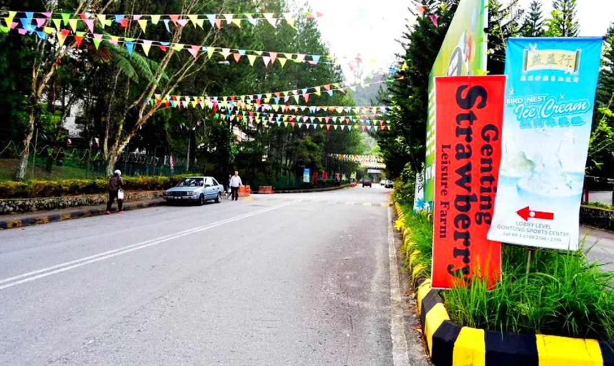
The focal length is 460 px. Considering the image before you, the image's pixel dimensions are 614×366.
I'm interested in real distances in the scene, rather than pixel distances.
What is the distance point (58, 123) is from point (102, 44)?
14.7m

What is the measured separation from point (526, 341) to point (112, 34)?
21.2m

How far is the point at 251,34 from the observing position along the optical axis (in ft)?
81.0

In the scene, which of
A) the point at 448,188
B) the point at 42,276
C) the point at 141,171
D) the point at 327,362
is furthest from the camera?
the point at 141,171

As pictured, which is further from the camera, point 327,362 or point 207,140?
point 207,140

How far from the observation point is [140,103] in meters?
23.2

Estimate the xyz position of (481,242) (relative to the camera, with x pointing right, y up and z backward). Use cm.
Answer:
(178, -61, -468)

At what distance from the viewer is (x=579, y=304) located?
12.3 ft

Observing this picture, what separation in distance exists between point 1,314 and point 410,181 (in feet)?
53.4

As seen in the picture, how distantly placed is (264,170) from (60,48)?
86.6 feet

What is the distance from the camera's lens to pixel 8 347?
4.02 metres

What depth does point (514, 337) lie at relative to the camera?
12.1 feet

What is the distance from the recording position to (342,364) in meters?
3.94

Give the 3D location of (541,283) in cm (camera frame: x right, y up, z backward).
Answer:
(231, -100, -452)

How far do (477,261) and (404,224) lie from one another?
7.00 meters

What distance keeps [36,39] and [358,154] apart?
50.2 m

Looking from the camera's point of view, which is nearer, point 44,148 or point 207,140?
point 44,148

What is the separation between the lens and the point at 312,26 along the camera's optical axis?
40469 mm

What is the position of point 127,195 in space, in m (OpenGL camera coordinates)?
(-8.44, -0.61, -21.62)

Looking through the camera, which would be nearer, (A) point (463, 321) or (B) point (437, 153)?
(A) point (463, 321)

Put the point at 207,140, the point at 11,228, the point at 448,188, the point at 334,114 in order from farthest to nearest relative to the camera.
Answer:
the point at 334,114 → the point at 207,140 → the point at 11,228 → the point at 448,188

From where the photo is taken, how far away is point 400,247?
10.4m

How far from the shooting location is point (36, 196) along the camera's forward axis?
16.1 metres
